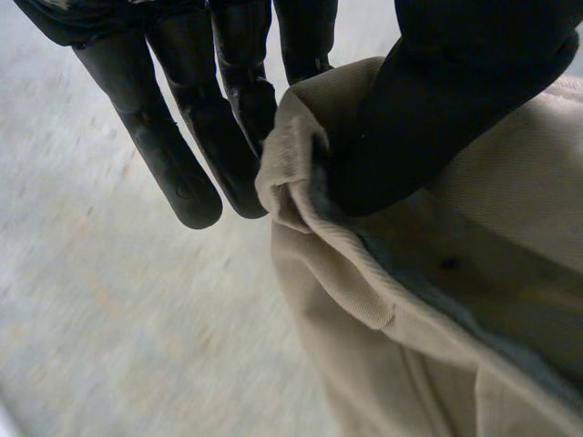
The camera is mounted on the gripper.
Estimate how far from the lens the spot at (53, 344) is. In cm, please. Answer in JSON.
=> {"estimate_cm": 63}
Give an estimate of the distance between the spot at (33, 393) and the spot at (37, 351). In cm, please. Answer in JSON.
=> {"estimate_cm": 7}
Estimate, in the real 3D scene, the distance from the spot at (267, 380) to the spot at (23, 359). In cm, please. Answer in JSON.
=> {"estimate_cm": 43}
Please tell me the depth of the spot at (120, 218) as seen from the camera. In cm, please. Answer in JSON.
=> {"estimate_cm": 70}
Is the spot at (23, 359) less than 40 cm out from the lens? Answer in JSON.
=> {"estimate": false}
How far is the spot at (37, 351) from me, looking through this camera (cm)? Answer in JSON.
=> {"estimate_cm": 62}
